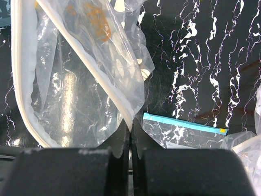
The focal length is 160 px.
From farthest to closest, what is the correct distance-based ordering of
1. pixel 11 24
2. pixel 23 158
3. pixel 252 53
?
pixel 252 53, pixel 11 24, pixel 23 158

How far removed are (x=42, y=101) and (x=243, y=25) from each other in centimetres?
52.4

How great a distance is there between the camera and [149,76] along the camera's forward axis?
392 mm

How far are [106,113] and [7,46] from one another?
0.279 meters

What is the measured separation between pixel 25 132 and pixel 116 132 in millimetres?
399

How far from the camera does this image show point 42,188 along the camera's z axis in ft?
0.096

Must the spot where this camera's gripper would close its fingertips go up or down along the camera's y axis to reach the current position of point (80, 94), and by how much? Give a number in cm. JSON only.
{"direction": "up", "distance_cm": 3.3}

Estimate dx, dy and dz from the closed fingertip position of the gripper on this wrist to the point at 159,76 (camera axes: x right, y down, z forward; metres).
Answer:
(0.069, -0.077, 0.244)

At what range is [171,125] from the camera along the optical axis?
0.410 meters

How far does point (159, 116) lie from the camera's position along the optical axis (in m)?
0.399

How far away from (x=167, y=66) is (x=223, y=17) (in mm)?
175

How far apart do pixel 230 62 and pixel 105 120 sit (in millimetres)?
345

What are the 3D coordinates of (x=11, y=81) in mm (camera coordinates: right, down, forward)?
(-292, -45, 380)

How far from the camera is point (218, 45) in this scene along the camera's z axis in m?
0.387

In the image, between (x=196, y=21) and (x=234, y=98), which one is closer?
(x=196, y=21)

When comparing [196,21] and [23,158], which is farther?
[196,21]

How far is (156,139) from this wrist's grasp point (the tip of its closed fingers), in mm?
283

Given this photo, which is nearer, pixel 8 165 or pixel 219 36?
pixel 219 36

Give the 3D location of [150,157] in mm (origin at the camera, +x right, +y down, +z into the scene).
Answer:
(4, 12, 34)

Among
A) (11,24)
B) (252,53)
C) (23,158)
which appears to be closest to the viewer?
(23,158)

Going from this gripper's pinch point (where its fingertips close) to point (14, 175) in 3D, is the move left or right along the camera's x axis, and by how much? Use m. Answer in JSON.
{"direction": "left", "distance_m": 0.021}

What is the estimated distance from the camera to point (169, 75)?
1.291 feet

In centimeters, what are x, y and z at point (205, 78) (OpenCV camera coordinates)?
(18.3, -5.3, 39.8)

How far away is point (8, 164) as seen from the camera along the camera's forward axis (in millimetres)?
410

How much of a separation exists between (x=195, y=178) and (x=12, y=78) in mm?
464

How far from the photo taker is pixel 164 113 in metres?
0.408

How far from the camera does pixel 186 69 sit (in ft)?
1.289
